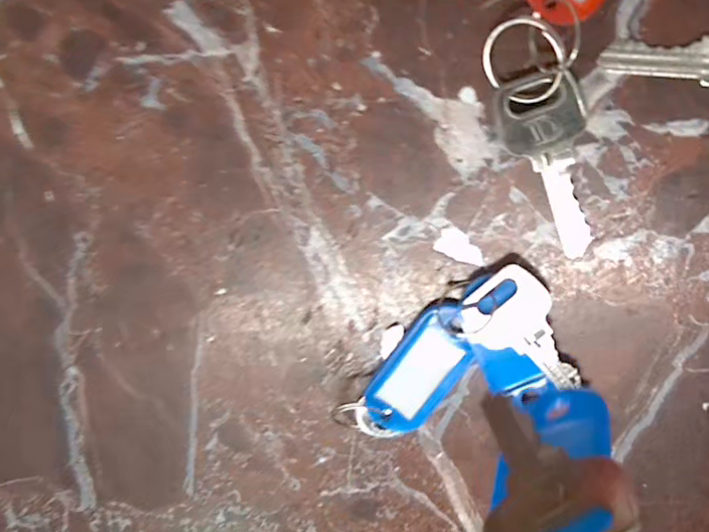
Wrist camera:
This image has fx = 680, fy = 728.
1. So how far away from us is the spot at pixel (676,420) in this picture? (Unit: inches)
8.2 inches
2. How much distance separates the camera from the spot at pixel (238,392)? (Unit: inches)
9.9 inches
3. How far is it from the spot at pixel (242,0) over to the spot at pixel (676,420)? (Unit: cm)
17.7 centimeters
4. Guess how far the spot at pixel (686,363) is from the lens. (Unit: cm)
20.0 centimeters
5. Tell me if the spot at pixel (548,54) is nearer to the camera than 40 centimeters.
yes
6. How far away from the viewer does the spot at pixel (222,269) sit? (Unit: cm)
23.2 centimeters
